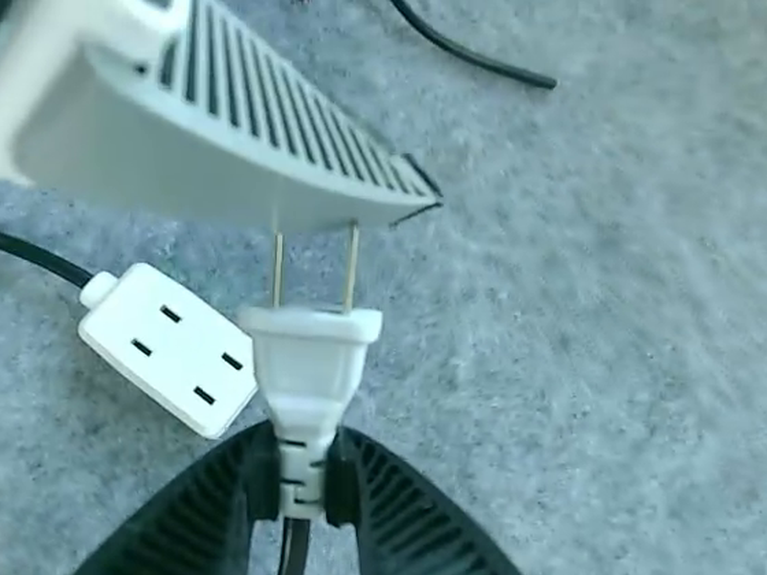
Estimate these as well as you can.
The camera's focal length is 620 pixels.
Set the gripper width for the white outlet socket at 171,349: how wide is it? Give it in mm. Roughly 29 millimeters
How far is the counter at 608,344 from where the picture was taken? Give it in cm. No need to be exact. Roughly 21 centimeters
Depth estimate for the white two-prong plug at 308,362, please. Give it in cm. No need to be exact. Roughly 11 centimeters
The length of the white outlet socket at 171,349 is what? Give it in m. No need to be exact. Roughly 0.06 meters
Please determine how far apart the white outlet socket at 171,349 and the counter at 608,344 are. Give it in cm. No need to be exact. Roughly 14 centimeters
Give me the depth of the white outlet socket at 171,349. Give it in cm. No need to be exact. Roughly 17 centimeters
